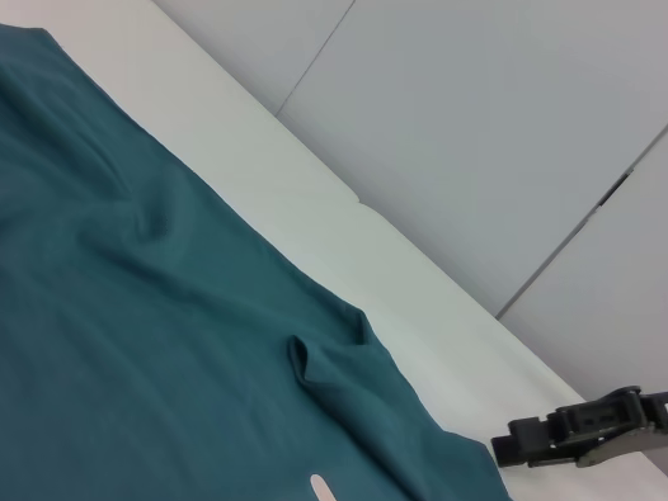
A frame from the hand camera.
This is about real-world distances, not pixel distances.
Question: how far is it pixel (x=560, y=397) to pixel (x=601, y=220)
Answer: Roughly 20 cm in a straight line.

Question: How far away does pixel (x=601, y=220) sit from the point where this was shot?
Answer: Approximately 83 cm.

Question: how about pixel (x=67, y=133), is it farther than 100 cm from the camera
Return a boolean.
Answer: false

Question: Estimate the camera's range to pixel (x=560, y=397).
Answer: 75 cm, roughly.

Question: How do pixel (x=452, y=481) and pixel (x=163, y=490) compare, which is closer to the camera?
Answer: It looks like pixel (x=163, y=490) is nearer.

